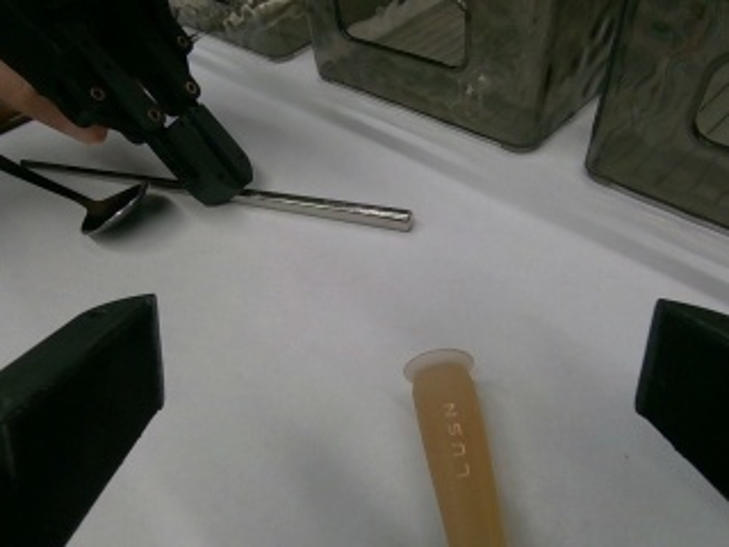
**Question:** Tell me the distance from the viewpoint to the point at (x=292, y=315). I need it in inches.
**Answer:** Roughly 7.2 in from the viewpoint.

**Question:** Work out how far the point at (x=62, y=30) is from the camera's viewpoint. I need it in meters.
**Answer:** Close to 0.178 m.

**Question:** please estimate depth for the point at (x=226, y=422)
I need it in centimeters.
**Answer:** About 15.8 cm from the camera.

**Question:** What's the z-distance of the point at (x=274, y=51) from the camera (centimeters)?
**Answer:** It's about 32.3 cm away.

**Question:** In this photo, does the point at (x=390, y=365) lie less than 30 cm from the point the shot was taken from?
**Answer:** Yes

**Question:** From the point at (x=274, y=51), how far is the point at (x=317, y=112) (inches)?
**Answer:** It's about 3.2 in.

